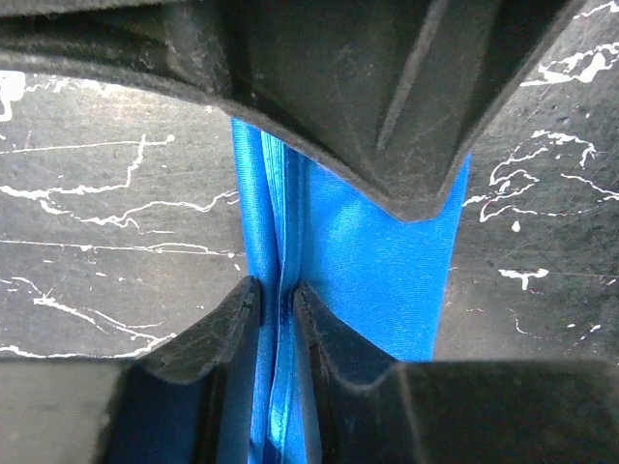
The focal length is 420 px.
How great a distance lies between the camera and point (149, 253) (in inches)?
6.28

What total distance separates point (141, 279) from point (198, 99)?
0.113 meters

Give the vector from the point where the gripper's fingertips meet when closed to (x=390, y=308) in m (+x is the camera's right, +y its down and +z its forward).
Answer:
(0.042, 0.009, 0.006)

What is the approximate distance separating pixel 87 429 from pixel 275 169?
0.354ft

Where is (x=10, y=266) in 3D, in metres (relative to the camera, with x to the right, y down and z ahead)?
(-0.126, 0.014, 0.166)

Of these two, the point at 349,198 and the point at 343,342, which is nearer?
the point at 343,342

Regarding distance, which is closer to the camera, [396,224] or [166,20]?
[166,20]

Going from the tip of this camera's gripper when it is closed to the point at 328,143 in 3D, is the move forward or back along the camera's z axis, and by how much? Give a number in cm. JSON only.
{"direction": "back", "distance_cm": 5.1}

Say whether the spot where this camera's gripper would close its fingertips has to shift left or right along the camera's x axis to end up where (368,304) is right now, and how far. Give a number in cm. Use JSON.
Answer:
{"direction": "right", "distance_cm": 3.3}

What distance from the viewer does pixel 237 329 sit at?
9.5 centimetres

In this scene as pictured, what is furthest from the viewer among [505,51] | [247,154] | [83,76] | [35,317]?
[35,317]

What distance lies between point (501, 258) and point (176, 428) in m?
0.136

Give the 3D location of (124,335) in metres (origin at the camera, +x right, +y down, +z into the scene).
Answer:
(-0.081, 0.045, 0.176)

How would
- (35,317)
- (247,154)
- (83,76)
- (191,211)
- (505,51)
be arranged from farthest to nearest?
(35,317), (191,211), (247,154), (505,51), (83,76)

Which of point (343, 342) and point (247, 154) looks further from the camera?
point (247, 154)

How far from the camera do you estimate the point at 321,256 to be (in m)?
0.146

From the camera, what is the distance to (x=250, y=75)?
8.1 cm

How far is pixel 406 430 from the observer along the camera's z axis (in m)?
0.031

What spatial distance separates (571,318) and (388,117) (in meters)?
0.118

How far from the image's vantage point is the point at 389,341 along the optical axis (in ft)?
0.524

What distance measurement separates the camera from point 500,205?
0.145 m

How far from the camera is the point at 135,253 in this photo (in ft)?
0.524

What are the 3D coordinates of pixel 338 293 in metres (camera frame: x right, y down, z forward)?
(0.010, 0.022, 0.151)

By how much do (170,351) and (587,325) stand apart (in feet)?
0.502

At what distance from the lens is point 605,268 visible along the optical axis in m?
0.151

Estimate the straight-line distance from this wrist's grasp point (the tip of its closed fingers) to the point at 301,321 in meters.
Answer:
0.046

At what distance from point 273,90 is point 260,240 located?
6.4 cm
